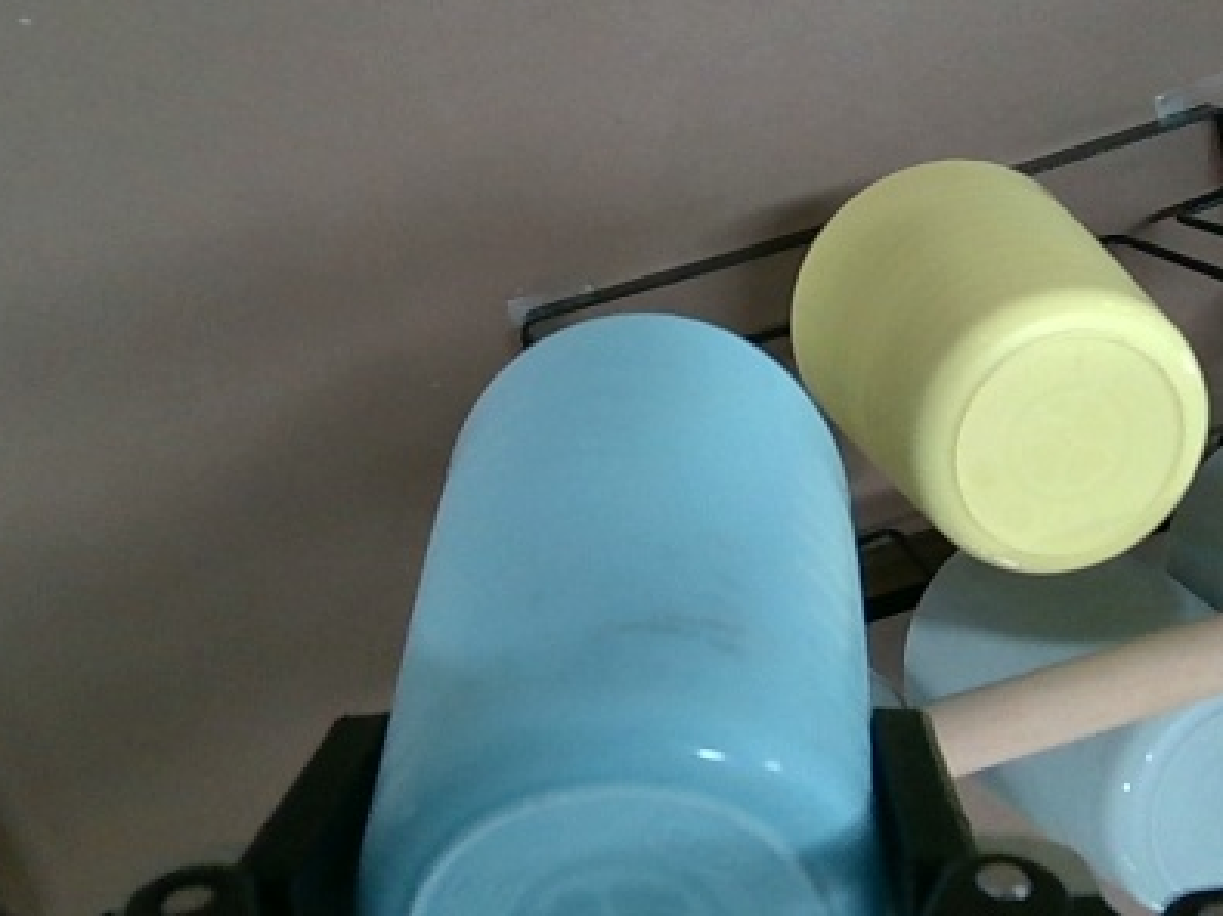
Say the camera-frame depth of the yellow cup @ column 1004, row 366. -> 21.8 cm.
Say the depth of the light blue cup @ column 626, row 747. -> 12.5 cm.
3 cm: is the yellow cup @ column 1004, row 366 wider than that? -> Yep.
